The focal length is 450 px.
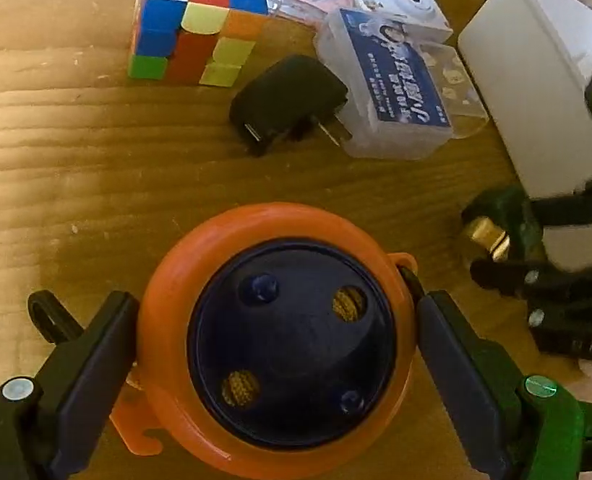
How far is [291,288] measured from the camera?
0.106 m

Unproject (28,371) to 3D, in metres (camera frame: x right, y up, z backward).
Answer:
(-0.096, -0.051, -0.137)

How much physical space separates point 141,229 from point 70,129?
0.055 m

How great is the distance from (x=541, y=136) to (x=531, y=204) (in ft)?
0.265

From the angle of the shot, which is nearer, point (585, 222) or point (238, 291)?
point (238, 291)

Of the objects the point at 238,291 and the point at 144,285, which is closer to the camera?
the point at 238,291

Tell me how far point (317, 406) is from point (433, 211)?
17.1 cm

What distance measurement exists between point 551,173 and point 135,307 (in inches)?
10.77

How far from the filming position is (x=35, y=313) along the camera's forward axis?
4.53 inches

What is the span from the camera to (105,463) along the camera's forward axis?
138 mm

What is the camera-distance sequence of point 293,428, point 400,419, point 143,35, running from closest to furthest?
point 293,428 < point 143,35 < point 400,419

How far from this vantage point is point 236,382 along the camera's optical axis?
0.100 meters

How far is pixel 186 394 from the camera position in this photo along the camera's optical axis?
96 millimetres

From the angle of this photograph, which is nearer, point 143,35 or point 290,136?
point 143,35

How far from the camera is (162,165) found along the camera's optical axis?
0.609 feet

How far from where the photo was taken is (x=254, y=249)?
10.5cm

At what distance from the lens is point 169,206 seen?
7.15 inches

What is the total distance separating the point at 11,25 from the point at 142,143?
99mm

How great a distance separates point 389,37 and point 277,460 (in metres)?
0.224

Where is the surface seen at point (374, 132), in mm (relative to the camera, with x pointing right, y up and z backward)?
(39, 52, -209)

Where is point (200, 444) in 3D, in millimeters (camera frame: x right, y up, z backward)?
(-22, -49, -97)

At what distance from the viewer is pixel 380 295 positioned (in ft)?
0.367

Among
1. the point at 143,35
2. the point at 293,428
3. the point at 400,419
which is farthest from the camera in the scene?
the point at 400,419
